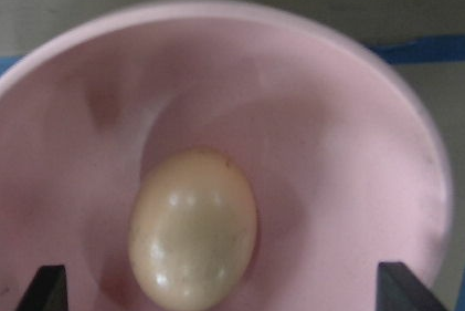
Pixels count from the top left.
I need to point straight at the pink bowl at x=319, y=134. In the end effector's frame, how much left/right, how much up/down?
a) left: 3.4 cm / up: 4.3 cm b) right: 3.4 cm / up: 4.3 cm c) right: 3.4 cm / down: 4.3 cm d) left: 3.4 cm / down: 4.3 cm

b

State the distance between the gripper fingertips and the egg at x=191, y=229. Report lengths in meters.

0.017 m.

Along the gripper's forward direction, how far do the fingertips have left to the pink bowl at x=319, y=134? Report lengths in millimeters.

13 mm.

